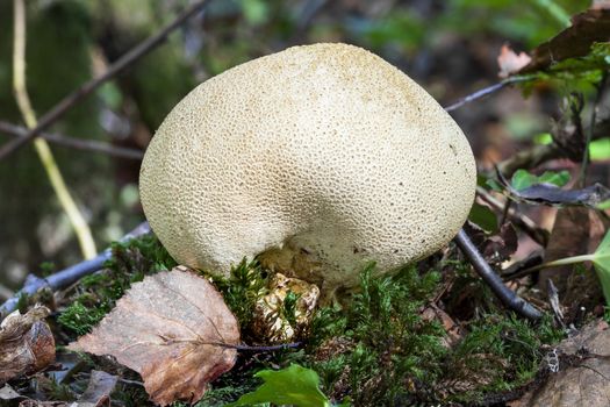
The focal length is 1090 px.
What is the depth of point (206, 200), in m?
0.260
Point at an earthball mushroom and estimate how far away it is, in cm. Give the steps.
Position in the image: (307, 168)
Endpoints: (142, 175), (474, 163)
Span in the image = sqrt((474 - 142)**2 + (175 - 163)**2) = 332 px
Physical span ~ 8.0 cm
Distance = focal length * physical span / span in the image = 1090 * 8.0 / 332 = 26.3 cm
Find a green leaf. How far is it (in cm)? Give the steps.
Position in the image: (532, 179)
Endpoints: (510, 180), (568, 177)
Span in the image = sqrt((568 - 510)**2 + (180 - 177)**2) = 58 px
Physical span ~ 1.7 cm
Distance = focal length * physical span / span in the image = 1090 * 1.7 / 58 = 31.9 cm
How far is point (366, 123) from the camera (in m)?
0.259
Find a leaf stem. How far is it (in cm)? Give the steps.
Position in the image: (551, 265)
Endpoints: (504, 277), (594, 255)
Span in the image = sqrt((594 - 504)**2 + (277 - 255)**2) = 93 px
Physical span ~ 2.4 cm
Distance = focal length * physical span / span in the image = 1090 * 2.4 / 93 = 28.1 cm
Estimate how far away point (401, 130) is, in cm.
26.1
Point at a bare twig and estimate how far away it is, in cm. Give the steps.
Position in the image: (591, 129)
Endpoints: (581, 185), (604, 72)
Span in the image = sqrt((604 - 581)**2 + (185 - 72)**2) = 115 px
Physical span ~ 3.6 cm
Distance = focal length * physical span / span in the image = 1090 * 3.6 / 115 = 34.1 cm
